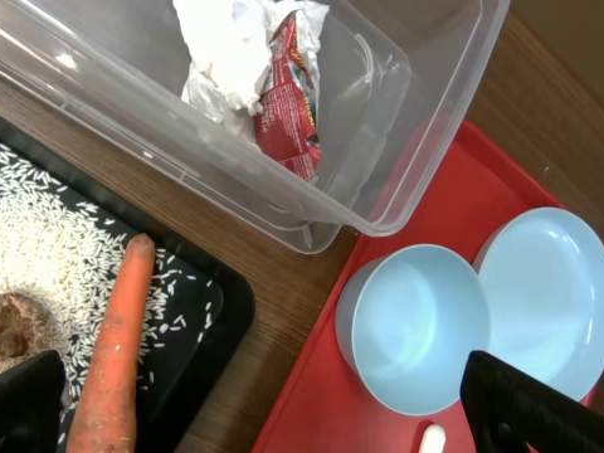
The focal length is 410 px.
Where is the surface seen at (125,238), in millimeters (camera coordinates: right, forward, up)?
(-115, 255, -8)

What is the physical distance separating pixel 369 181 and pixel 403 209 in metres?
0.100

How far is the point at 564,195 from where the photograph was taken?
43.4 centimetres

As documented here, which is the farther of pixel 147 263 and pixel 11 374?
pixel 147 263

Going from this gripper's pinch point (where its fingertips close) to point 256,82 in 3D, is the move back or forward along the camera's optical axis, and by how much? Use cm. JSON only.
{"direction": "forward", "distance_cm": 13.6}

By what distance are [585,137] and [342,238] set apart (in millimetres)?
311

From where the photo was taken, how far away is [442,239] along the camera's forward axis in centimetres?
36.3

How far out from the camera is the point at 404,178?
0.235 meters

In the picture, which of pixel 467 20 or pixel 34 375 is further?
pixel 467 20

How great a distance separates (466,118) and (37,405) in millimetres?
389

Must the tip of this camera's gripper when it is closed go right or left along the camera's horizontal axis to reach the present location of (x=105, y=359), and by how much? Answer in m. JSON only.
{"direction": "left", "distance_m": 0.104}

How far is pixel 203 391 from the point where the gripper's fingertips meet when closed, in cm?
18.2

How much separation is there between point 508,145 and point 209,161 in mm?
292

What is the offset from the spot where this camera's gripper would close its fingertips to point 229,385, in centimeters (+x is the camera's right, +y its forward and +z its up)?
(-4.2, 19.0, -7.9)

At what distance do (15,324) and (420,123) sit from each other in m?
0.269

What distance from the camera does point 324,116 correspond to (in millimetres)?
318

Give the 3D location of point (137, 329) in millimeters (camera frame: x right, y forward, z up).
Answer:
(-98, 236, -61)

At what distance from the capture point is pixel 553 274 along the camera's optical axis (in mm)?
417

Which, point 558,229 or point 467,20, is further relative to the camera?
point 558,229

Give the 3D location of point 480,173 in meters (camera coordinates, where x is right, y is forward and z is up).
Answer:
(0.160, 0.383, 0.048)

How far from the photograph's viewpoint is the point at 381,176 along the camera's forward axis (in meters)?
0.301

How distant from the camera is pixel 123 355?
227mm

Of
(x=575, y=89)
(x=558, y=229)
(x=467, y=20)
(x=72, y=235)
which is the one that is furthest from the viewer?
(x=575, y=89)

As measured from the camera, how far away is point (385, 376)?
327 millimetres

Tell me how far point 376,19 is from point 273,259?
0.206m

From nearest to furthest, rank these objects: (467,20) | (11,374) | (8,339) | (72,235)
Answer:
(11,374) < (8,339) < (72,235) < (467,20)

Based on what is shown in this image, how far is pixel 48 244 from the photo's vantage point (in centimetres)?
23.5
